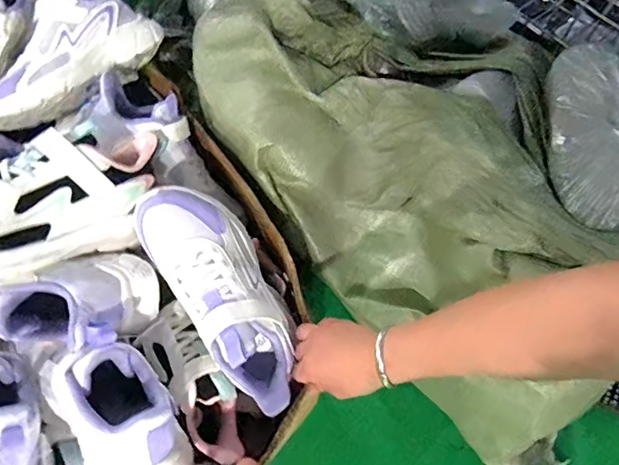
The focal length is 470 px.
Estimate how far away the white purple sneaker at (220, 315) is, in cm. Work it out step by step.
Edge pixels: (150, 190), (287, 407)
True size parallel to the image plane ≈ 25.5 cm
Apparent size = √((287 − 150)² + (407 − 190)²) = 257 px
Depth = focal length × true size / apparent size = 470 × 25.5 / 257 = 46.6 cm
